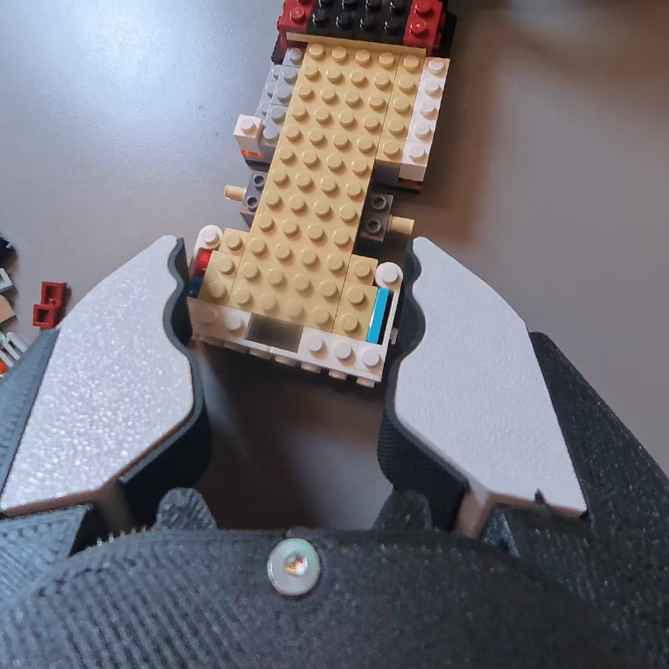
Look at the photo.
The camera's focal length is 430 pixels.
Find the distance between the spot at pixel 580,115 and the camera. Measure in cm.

15.0 cm

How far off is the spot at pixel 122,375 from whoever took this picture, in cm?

7.8 cm

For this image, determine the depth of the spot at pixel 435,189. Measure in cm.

14.9 cm

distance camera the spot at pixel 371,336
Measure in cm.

12.4 cm

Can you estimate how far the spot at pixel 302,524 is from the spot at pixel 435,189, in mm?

116 mm

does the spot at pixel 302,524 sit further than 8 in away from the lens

Nope

